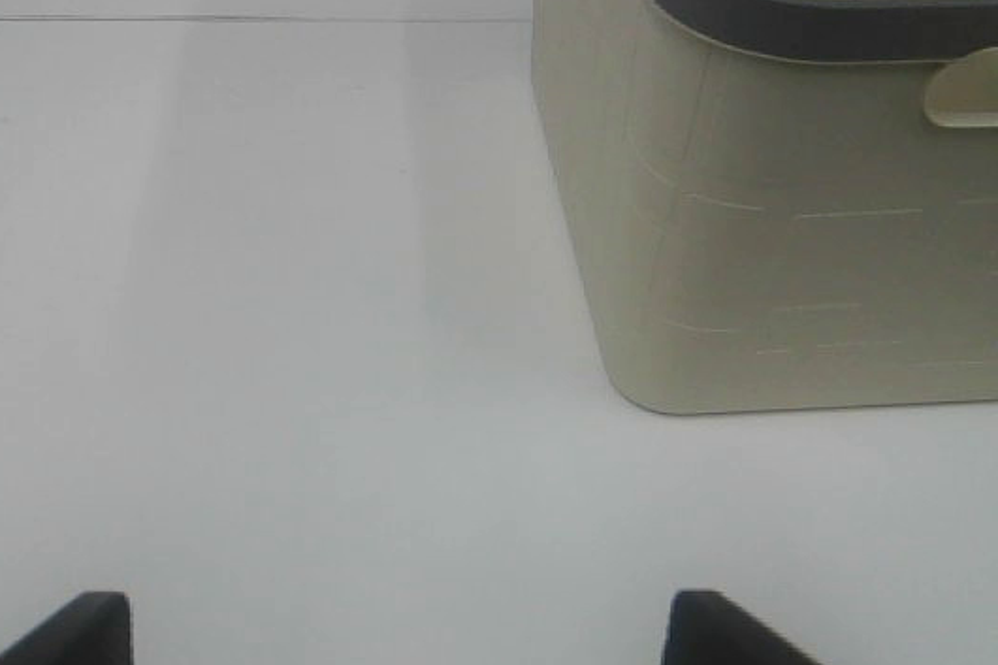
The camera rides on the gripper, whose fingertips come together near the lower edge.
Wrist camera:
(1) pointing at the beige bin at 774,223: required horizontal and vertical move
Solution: 14.3 centimetres right / 1.4 centimetres up.
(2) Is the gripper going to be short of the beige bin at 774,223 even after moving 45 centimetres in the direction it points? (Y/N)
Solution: N.
